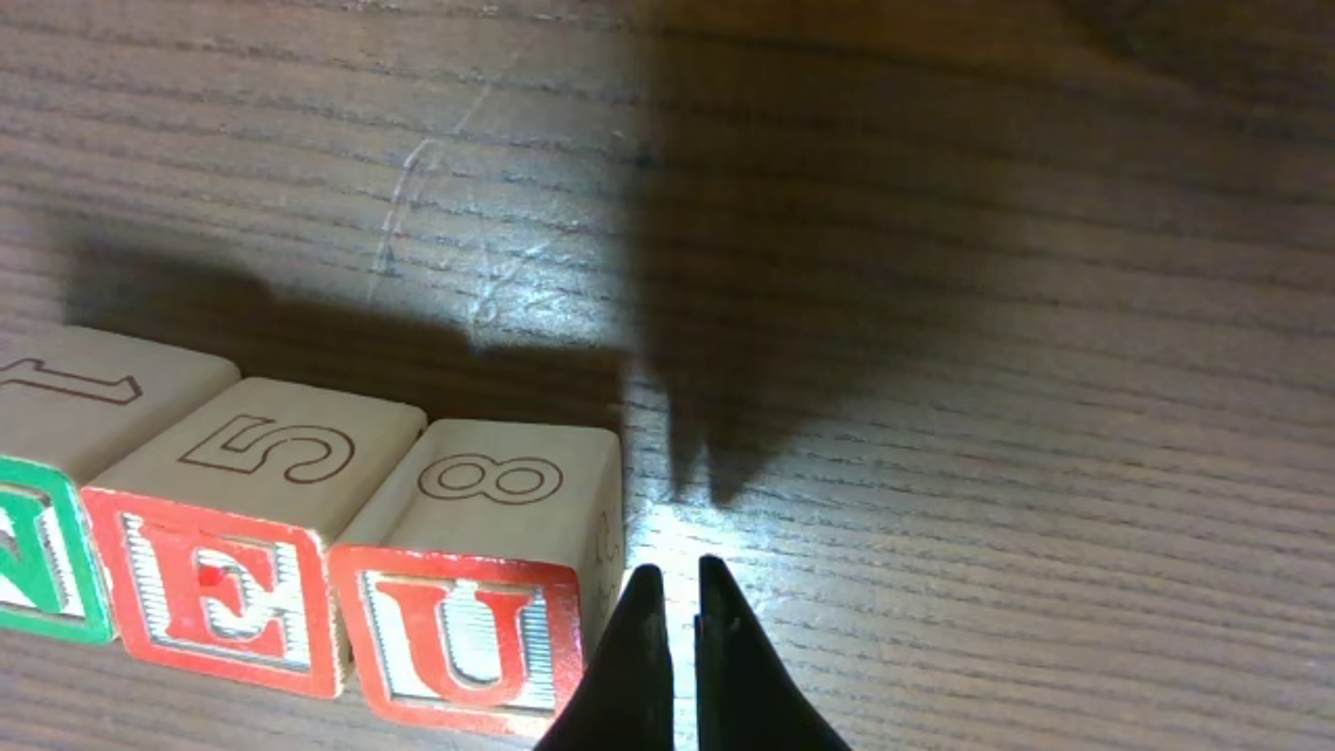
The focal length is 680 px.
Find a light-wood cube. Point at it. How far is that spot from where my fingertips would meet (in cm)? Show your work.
Where the fingertips would meet: at (659, 620), depth ≈ 9.5 cm
Light-wood cube: at (224, 507), depth ≈ 7.8 cm
Forward = object depth − fingertip depth = 7.8 − 9.5 = -1.7 cm
Right of the fingertips ≈ -5.1 cm
Down from the fingertips ≈ -1.9 cm
Distance = √(forward² + right² + down²) = √((-1.7)² + (-5.1)² + (-1.9)²) = 5.7 cm
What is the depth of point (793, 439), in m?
0.10
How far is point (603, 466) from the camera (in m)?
0.10
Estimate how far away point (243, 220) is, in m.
0.09
